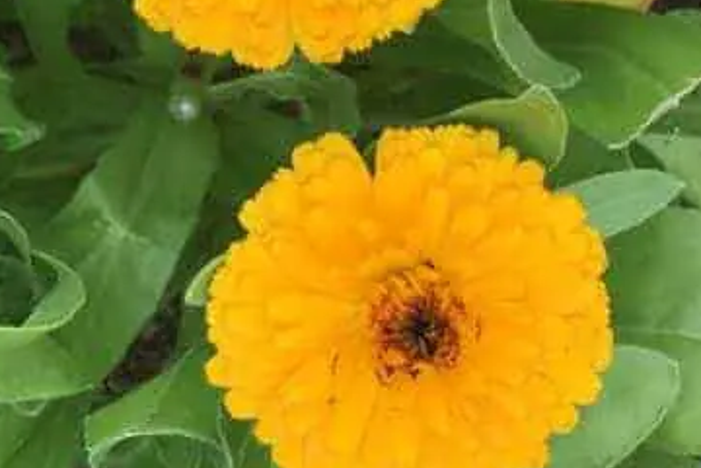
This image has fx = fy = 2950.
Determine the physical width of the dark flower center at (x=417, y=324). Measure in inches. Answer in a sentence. I'd put it at 0.7 inches.
